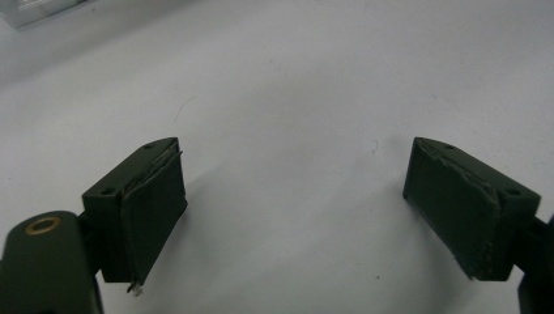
Input: In terms of distance to the camera, which is greater: the spot at pixel (144, 221) or the spot at pixel (537, 126)?
Output: Farther: the spot at pixel (537, 126)
Input: If you measured straight from the spot at pixel (315, 140) to the spot at pixel (537, 126) with a ruler, what would you get?
Output: Around 0.091 m.
Input: Give the depth of the spot at pixel (488, 136) relative to the camera.
Output: The depth is 0.113 m.
Input: Taking 0.2 m as the threshold, is the spot at pixel (420, 143) beyond it from the camera? Reply YES or NO.
Output: NO
Input: What distance separates the spot at pixel (18, 77) from the camera?
Output: Roughly 0.139 m.
Input: Give the depth of the spot at pixel (315, 140) relative to the camera.
Output: That's 0.115 m.
